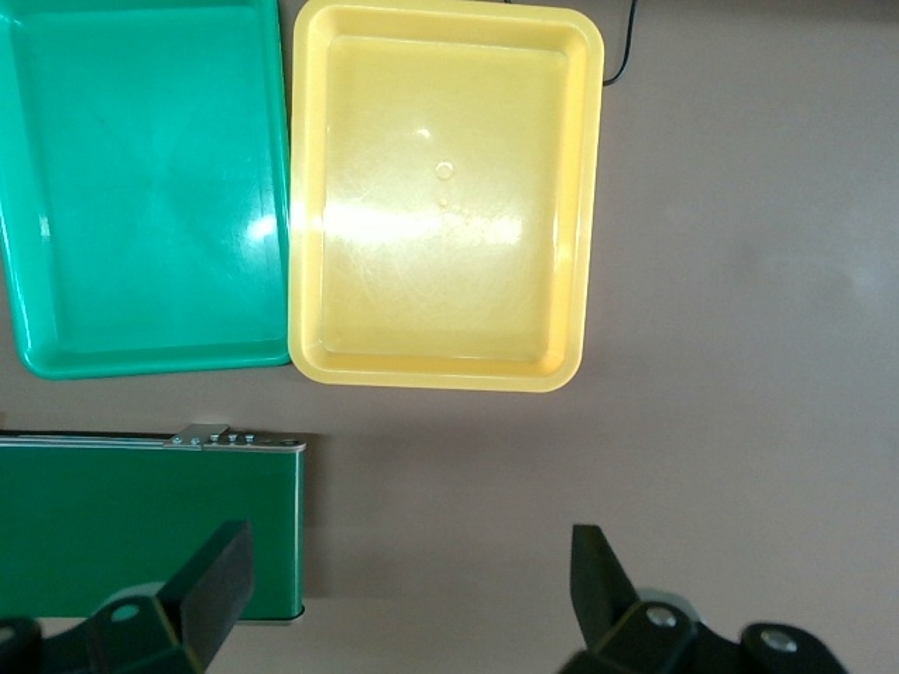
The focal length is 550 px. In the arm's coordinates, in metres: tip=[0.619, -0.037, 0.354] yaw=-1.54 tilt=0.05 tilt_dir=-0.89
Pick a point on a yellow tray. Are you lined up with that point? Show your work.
Yellow tray: pixel (445, 212)
Going straight down, the gripper lands at: (422, 375)
Gap right in the image: about 0.025 m
Gap up in the image: about 0.148 m
Image right, in the arm's axes = (cos(yaw), sin(yaw)) = (cos(-1.54), sin(-1.54)) = (0.031, -1.000)
Image up, in the arm's axes = (-sin(yaw), cos(yaw)) = (1.000, 0.031)
Move = gap right * image right + gap up * image up = 0.025 * (0.031, -1.000) + 0.148 * (1.000, 0.031) = (0.149, -0.020) m
Goal = tip + move = (0.619, -0.037) + (0.149, -0.020) = (0.768, -0.057) m
Length of the move = sqrt(0.149^2 + (-0.020)^2) = 0.150 m
Lined up (within 0.02 m)? 0.150 >= 0.02, so no
